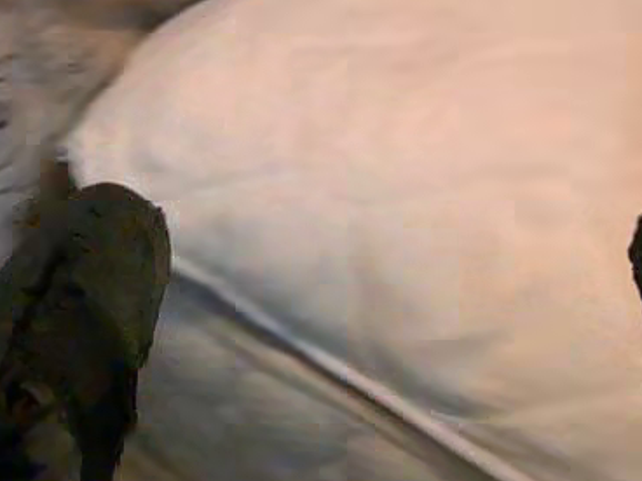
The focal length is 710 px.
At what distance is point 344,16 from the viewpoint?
45.8 cm

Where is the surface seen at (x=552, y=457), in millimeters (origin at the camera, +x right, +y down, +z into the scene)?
(106, 98, 331)

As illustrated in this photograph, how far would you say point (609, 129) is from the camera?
1.270ft

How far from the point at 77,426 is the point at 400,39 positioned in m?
0.40

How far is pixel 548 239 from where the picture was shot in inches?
13.81

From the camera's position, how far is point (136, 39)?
43.7 cm

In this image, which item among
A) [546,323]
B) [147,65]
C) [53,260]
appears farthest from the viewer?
[147,65]

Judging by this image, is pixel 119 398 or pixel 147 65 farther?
pixel 147 65

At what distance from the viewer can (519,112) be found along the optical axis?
397 millimetres

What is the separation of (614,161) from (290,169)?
6.91 inches

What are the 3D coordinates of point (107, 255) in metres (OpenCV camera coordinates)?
(-0.024, 0.002, 0.083)

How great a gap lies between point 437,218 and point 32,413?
0.31m

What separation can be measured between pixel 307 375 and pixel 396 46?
0.21 m

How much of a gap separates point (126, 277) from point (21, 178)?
31.9 cm

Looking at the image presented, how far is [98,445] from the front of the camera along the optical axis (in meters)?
0.08

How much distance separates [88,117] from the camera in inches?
15.77

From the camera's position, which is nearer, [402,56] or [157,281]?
[157,281]

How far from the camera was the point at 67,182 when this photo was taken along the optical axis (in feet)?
1.32

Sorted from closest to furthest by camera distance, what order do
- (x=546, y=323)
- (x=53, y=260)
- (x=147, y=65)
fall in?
(x=53, y=260)
(x=546, y=323)
(x=147, y=65)

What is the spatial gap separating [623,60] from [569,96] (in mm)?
52

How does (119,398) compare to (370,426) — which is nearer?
(119,398)

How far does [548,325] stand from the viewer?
33.5 cm

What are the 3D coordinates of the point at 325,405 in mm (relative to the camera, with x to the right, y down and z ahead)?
(3, 86, 386)
